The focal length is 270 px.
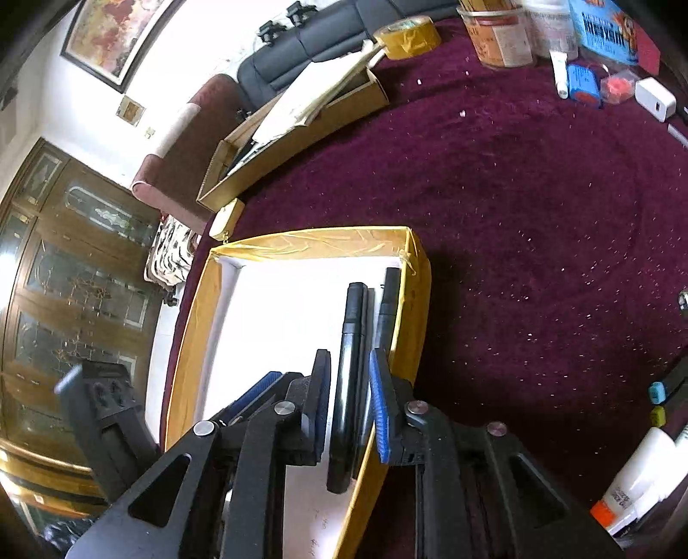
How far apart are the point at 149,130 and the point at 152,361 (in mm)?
2443

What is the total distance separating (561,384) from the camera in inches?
3.96

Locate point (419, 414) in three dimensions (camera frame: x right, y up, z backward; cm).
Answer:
(2.3, -3.9, -7.5)

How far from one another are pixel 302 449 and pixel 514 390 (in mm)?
115

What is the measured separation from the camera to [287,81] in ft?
3.453

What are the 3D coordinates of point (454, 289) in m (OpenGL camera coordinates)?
(0.067, 0.001, -0.155)

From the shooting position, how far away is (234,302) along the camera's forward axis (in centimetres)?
27.0

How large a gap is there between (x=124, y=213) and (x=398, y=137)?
3.395 metres

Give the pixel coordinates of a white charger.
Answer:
(655, 100)

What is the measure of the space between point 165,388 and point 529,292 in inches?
17.27

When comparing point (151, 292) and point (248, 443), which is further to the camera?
point (151, 292)

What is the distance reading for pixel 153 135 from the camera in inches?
63.51

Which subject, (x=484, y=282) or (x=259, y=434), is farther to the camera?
(x=484, y=282)

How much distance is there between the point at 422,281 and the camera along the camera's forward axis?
0.144 meters

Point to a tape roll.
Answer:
(409,36)

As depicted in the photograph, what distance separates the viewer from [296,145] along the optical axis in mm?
285

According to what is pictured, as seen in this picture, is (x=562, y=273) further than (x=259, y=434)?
Yes

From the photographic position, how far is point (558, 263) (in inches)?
4.73

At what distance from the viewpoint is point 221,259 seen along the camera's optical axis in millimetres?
270
